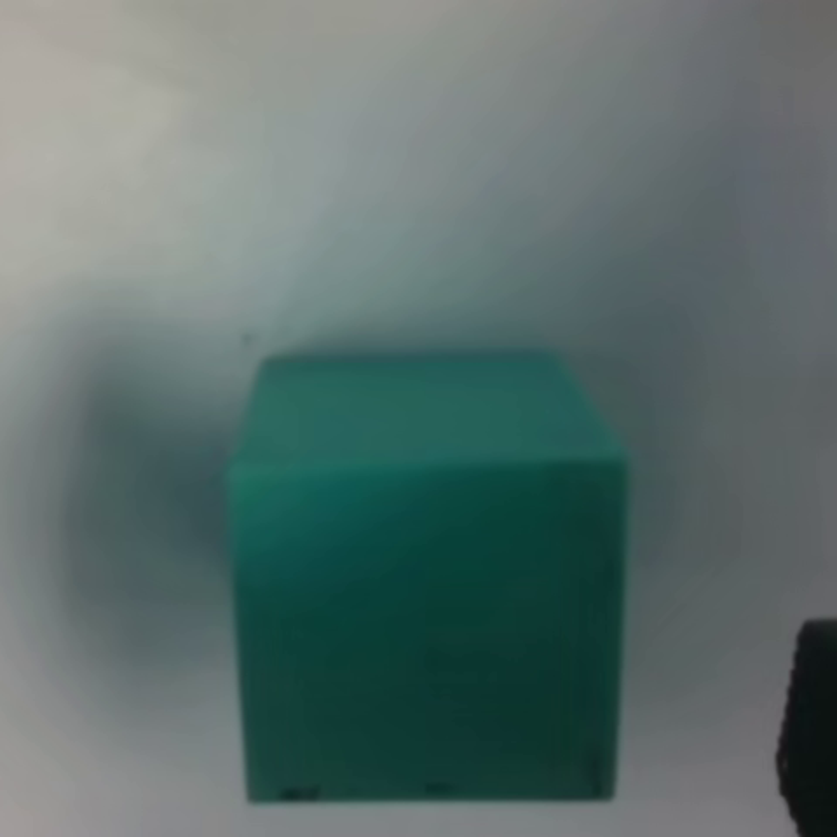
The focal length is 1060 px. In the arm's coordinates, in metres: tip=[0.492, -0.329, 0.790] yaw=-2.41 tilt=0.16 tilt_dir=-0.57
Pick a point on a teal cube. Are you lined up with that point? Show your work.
Teal cube: pixel (428, 578)
Going straight down, the gripper lands at: (339, 684)
Offset right in the picture ~ 0.009 m
Offset up in the picture ~ 0.017 m
Picture right, in the arm's axes = (cos(yaw), sin(yaw)) = (cos(-2.41), sin(-2.41)) = (-0.744, -0.668)
Picture up, in the arm's axes = (-sin(yaw), cos(yaw)) = (0.668, -0.744)
Move = offset right * picture right + offset up * picture up = 0.009 * (-0.744, -0.668) + 0.017 * (0.668, -0.744) = (0.005, -0.019) m
Target = tip + move = (0.492, -0.329) + (0.005, -0.019) = (0.497, -0.348) m
Length of the move = sqrt(0.005**2 + (-0.019)**2) = 0.01965 m
Lined up (within 0.02 m)? 0.01965 < 0.02, so yes
